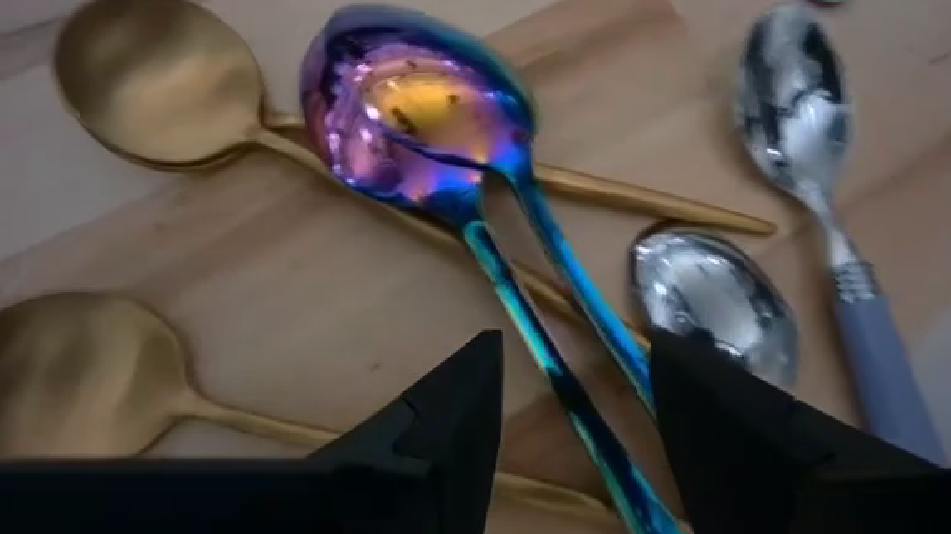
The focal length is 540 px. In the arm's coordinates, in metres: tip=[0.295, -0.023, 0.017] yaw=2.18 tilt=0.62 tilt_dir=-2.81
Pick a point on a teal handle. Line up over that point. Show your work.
Teal handle: pixel (636, 493)
Spot straight below the gripper: (556, 366)
Offset right in the image ~ 0.019 m
Offset up in the image ~ -0.030 m
Image right, in the arm's axes = (cos(yaw), sin(yaw)) = (cos(2.18), sin(2.18)) = (-0.572, 0.820)
Image up, in the arm's axes = (-sin(yaw), cos(yaw)) = (-0.820, -0.572)
Move = offset right * image right + offset up * image up = 0.019 * (-0.572, 0.820) + (-0.030) * (-0.820, -0.572) = (0.014, 0.033) m
Target = tip + move = (0.295, -0.023) + (0.014, 0.033) = (0.309, 0.010) m
Length of the move = sqrt(0.014**2 + 0.033**2) = 0.036 m
Lined up to begin with (within 0.02 m)? 0.036 >= 0.02, so no
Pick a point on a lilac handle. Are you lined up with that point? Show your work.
Lilac handle: pixel (893, 403)
Spot straight below the gripper: (556, 366)
Offset right in the image ~ 0.092 m
Offset up in the image ~ -0.010 m
Image right, in the arm's axes = (cos(yaw), sin(yaw)) = (cos(2.18), sin(2.18)) = (-0.572, 0.820)
Image up, in the arm's axes = (-sin(yaw), cos(yaw)) = (-0.820, -0.572)
Move = offset right * image right + offset up * image up = 0.092 * (-0.572, 0.820) + (-0.010) * (-0.820, -0.572) = (-0.044, 0.081) m
Target = tip + move = (0.295, -0.023) + (-0.044, 0.081) = (0.251, 0.058) m
Length of the move = sqrt((-0.044)**2 + 0.081**2) = 0.092 m
Lined up (within 0.02 m)? 0.092 >= 0.02, so no
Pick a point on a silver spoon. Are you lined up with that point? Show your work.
Silver spoon: pixel (706, 291)
Spot straight below the gripper: (556, 366)
Offset right in the image ~ 0.040 m
Offset up in the image ~ 0.019 m
Image right, in the arm's axes = (cos(yaw), sin(yaw)) = (cos(2.18), sin(2.18)) = (-0.572, 0.820)
Image up, in the arm's axes = (-sin(yaw), cos(yaw)) = (-0.820, -0.572)
Move = offset right * image right + offset up * image up = 0.040 * (-0.572, 0.820) + 0.019 * (-0.820, -0.572) = (-0.038, 0.022) m
Target = tip + move = (0.295, -0.023) + (-0.038, 0.022) = (0.257, -0.001) m
Length of the move = sqrt((-0.038)**2 + 0.022**2) = 0.044 m
Lined up (within 0.02 m)? 0.044 >= 0.02, so no
